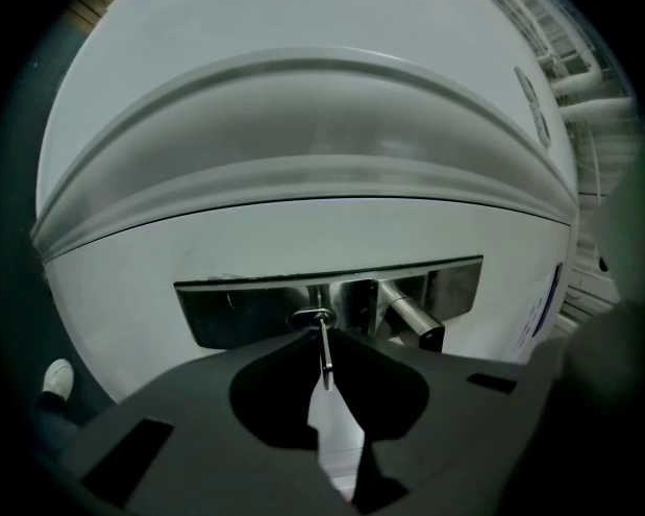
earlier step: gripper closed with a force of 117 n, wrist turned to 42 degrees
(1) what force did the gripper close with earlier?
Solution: 117 n
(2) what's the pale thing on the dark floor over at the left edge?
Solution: it's a shoe on someone's foot.
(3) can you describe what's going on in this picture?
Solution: a dark gripper is held up close to a white surface with a shiny metal panel, which has a lever-like part sticking out of it. a wide grey band curves across the white surface above the panel. there's a dark floor with someone's foot on the left, and some pale pipes in the background at the upper right.
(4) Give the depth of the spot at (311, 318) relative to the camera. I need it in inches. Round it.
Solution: 5 inches
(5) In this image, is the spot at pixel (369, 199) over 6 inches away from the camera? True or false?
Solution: false
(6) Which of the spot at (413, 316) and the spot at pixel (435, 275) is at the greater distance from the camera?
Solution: the spot at pixel (435, 275)
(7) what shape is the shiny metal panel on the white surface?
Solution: a long rectangle
